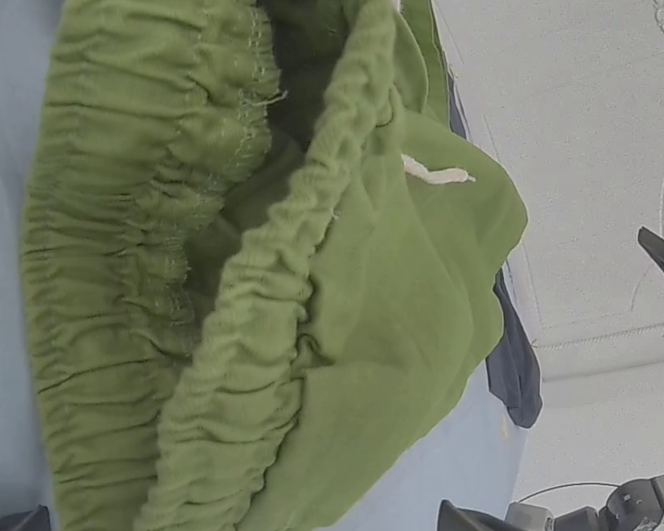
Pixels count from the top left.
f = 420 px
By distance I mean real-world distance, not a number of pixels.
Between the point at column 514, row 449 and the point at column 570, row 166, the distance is 0.618 meters.
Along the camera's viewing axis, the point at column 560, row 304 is 0.878 meters out.
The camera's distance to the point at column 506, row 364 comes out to 0.555 meters.
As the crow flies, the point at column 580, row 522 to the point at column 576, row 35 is 0.946 meters.
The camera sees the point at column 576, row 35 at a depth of 0.855 meters.
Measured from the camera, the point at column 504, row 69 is 0.940 meters away.
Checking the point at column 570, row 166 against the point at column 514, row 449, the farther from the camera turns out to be the point at column 570, row 166.
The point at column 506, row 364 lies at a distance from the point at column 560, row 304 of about 0.415 meters.
